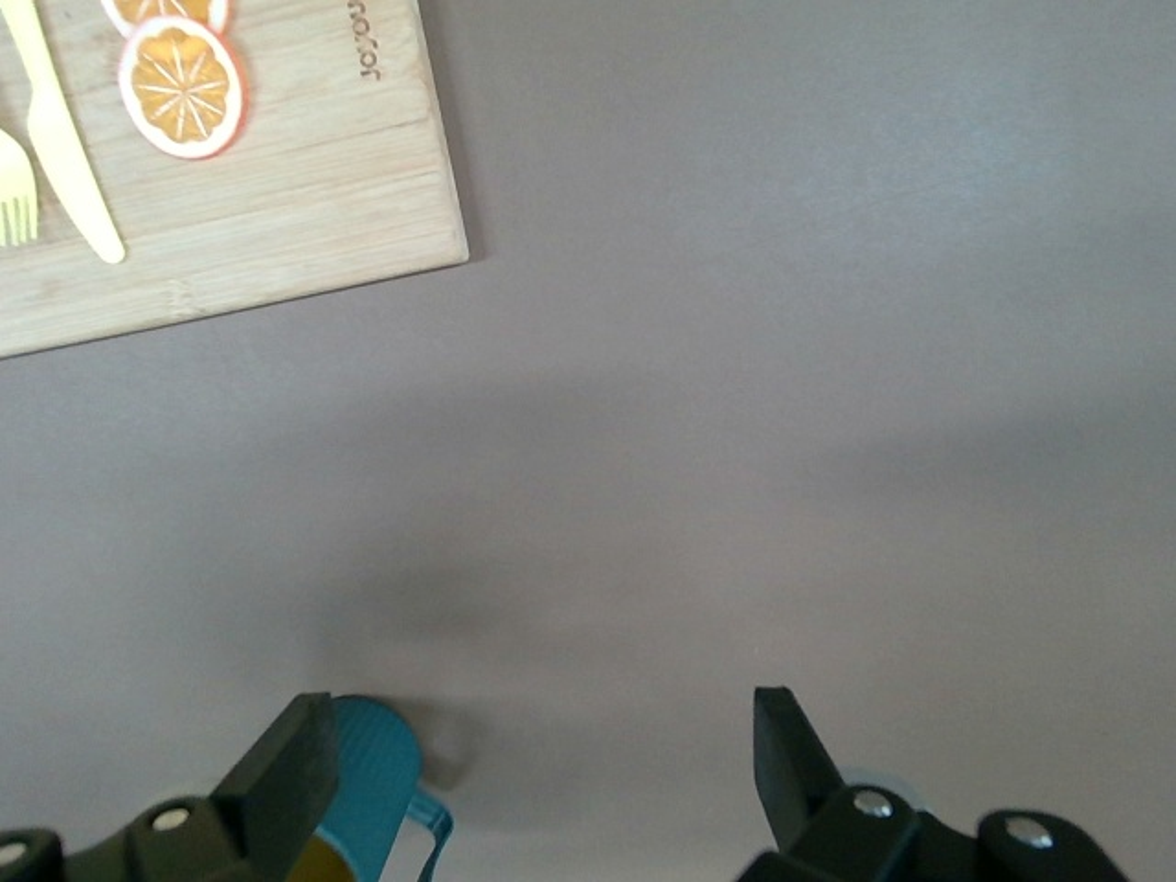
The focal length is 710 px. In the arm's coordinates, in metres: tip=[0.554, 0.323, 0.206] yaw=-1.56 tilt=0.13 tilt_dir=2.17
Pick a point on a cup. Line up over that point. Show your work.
Cup: at (362, 787)
Spot straight below the gripper: (610, 486)
Error right in the image ≈ -0.115 m
Error up in the image ≈ -0.135 m
Image right, in the arm's axes = (cos(yaw), sin(yaw)) = (cos(-1.56), sin(-1.56)) = (0.011, -1.000)
Image up, in the arm's axes = (-sin(yaw), cos(yaw)) = (1.000, 0.011)
Move = error right × image right + error up × image up = -0.115 × (0.011, -1.000) + (-0.135) × (1.000, 0.011) = (-0.136, 0.114) m
Goal = tip + move = (0.554, 0.323) + (-0.136, 0.114) = (0.418, 0.437) m
Distance to move = √((-0.136)² + 0.114²) = 0.177 m
Lined up before moving (within 0.02 m)? 0.177 ≥ 0.02, so no
